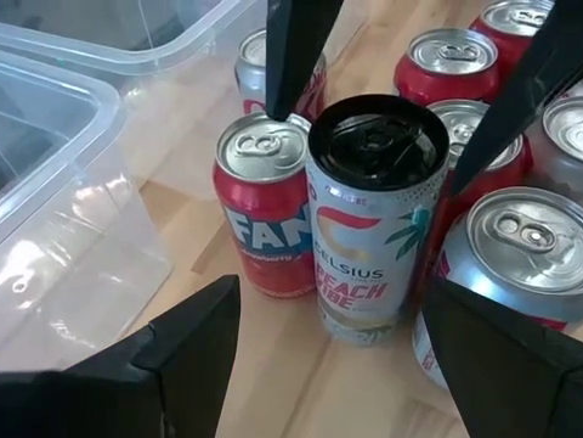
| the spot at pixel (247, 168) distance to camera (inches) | 8 |
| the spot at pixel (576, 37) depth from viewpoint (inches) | 4 |
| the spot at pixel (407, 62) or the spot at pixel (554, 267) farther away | spot at pixel (407, 62) |
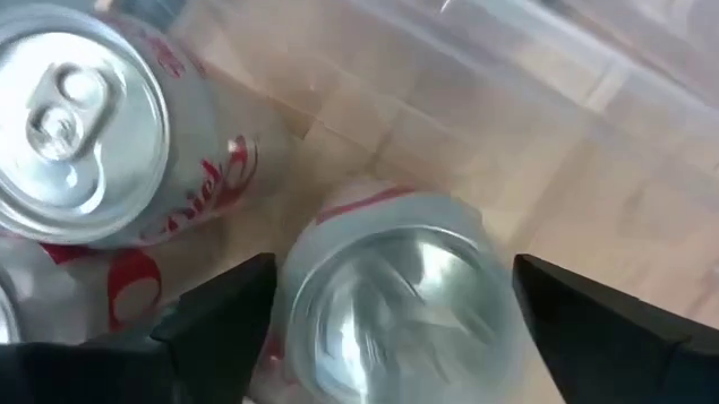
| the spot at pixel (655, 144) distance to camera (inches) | 8 |
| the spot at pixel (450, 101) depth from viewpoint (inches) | 8 |
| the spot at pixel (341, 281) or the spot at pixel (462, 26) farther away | spot at pixel (462, 26) |
